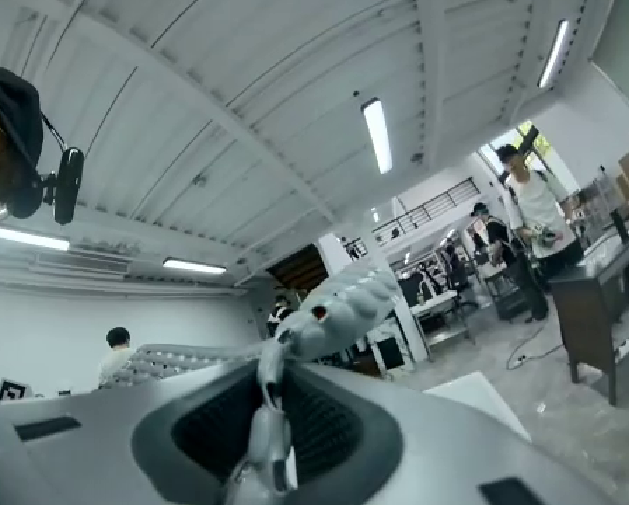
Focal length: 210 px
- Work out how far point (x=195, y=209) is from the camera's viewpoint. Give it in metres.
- approx. 2.98 m
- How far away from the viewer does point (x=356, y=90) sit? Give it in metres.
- approx. 2.38 m
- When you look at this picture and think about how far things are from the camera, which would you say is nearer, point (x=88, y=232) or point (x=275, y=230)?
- point (x=88, y=232)
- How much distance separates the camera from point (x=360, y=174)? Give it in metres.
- approx. 3.92 m
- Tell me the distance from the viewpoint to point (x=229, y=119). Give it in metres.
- approx. 2.01 m
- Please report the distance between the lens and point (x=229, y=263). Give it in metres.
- approx. 4.47 m
